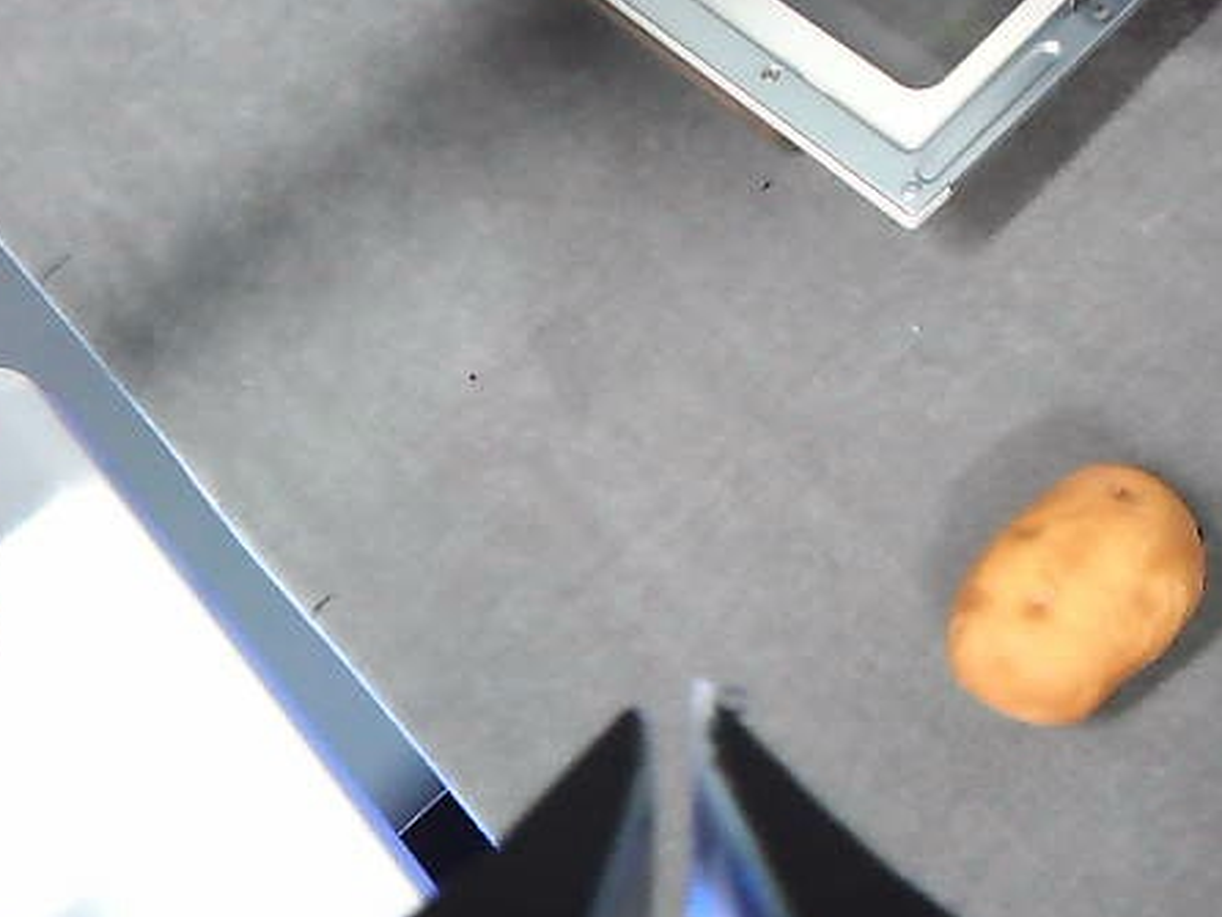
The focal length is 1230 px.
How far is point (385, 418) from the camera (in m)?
0.514
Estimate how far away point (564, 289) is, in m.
0.515
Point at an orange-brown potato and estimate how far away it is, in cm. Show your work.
Pixel: (1083, 591)
Edge pixels: (978, 696), (1176, 498)
Span in the image = sqrt((1176 - 978)**2 + (696 - 498)**2) = 280 px
True span ~ 8.9 cm
Depth = focal length * true span / span in the image = 1230 * 8.9 / 280 = 39.1 cm
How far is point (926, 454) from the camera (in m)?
0.462
